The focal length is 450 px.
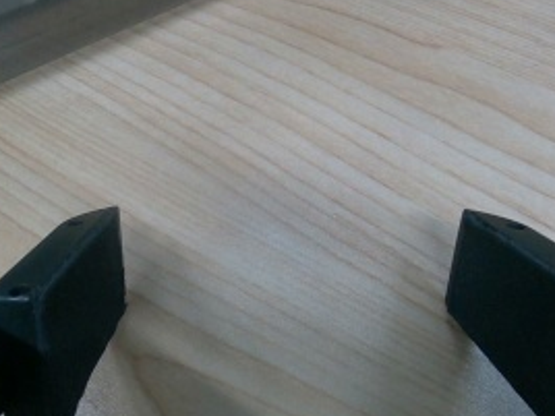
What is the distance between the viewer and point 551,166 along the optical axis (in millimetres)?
127

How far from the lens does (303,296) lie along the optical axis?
10.5 centimetres

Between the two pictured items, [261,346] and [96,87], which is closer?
[261,346]

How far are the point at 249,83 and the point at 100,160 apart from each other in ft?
0.164

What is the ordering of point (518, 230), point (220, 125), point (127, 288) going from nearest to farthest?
point (518, 230)
point (127, 288)
point (220, 125)

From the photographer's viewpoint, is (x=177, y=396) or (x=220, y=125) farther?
(x=220, y=125)

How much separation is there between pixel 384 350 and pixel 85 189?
8.4 cm

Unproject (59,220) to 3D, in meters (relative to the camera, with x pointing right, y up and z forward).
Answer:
(-0.056, -0.003, 0.111)

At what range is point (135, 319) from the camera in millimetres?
100

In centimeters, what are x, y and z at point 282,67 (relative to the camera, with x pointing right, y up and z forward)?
(0.1, 4.4, 14.2)

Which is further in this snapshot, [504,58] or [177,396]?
[504,58]

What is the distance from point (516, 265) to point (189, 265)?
0.068 m

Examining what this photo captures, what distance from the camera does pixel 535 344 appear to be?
72 millimetres

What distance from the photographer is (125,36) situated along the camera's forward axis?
146 mm

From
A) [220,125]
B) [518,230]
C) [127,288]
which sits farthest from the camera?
[220,125]

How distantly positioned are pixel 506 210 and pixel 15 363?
114 mm

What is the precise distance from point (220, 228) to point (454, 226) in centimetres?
5.9

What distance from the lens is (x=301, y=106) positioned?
0.134 metres

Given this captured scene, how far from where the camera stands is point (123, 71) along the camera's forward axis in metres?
0.138

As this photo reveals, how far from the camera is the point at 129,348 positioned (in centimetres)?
9.6

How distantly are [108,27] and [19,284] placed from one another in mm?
114

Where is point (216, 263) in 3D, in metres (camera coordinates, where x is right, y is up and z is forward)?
(-0.015, -0.013, 0.108)

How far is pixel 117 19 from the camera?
0.149 metres
